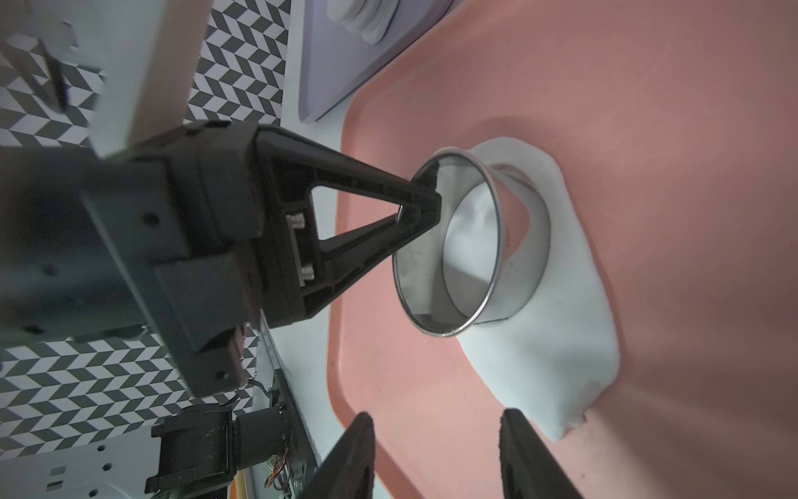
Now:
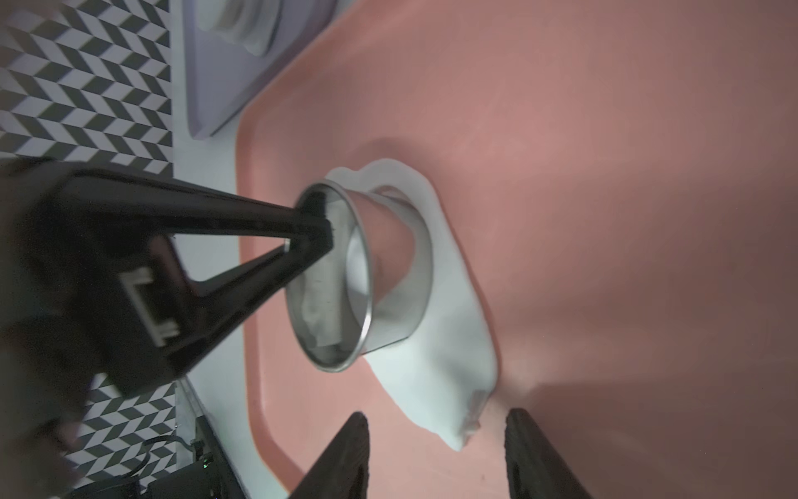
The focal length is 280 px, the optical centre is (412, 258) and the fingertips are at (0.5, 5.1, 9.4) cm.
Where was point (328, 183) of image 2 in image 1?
[458, 152]
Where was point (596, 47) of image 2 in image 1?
out of view
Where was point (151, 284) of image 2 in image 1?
[301, 230]
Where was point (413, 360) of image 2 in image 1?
[512, 342]
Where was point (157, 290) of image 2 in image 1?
[301, 238]
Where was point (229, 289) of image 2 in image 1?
[349, 248]
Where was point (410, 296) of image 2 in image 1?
[517, 277]
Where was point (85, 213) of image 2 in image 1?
[272, 159]
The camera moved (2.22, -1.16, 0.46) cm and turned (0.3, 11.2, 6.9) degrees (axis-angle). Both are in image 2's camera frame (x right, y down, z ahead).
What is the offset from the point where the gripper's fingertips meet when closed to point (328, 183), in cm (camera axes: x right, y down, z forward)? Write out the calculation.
Same point in image 1: (458, 152)
Lens distortion: small
Corrected for the turn = (458, 152) rotated by (-0.3, -11.2, -6.9) degrees = (390, 153)
Disparity in x = 390 − 328 = 62 px
Pixels from centre = 390 − 412 = -22 px
Depth = (focal length × move right − pixels from centre × move ahead) / disparity = (280 × 2.22 − (-22) × 0.46) / 62 = (621.6 − (-10.12)) / 62 = 631.72 / 62 = 10.2 cm
Right of the camera = (x − centre x) × depth / focal length = (328 − 412) × 10.2 / 280 = -3.1 cm
Down from the camera = (y − centre y) × depth / focal length = (183 − 258) × 10.2 / 280 = -2.7 cm
Offset = (right, down, depth) − fingertips = (-3.1, -2.7, 10.2) − (0.5, 5.1, 9.4) = (-3.6, -7.8, 0.8) cm
Would closing now pinch that exact spot? no
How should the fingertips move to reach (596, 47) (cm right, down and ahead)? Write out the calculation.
Same point in image 1: out of view, so can't triangulate
Estimated depth ≈ 7.8 cm
Right of the camera ≈ 5.1 cm
Down from the camera ≈ -5.5 cm
Offset = (right, down, depth) − fingertips = (5.1, -5.5, 7.8) − (0.5, 5.1, 9.4) = (4.6, -10.6, -1.6) cm
Would closing now pinch that exact spot? no
